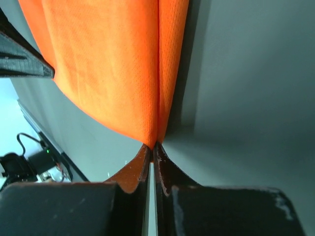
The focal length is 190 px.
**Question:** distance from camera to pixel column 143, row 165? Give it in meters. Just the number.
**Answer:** 0.098

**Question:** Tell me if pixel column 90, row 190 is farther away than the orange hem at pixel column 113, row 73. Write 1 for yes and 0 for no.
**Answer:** 0

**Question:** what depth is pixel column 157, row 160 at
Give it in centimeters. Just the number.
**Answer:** 10.5

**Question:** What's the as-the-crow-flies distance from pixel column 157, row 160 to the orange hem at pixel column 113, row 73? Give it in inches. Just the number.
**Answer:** 3.0

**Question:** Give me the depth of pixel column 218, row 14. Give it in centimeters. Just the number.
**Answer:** 8.6

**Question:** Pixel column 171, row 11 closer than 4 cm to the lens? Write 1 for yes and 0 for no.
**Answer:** 0

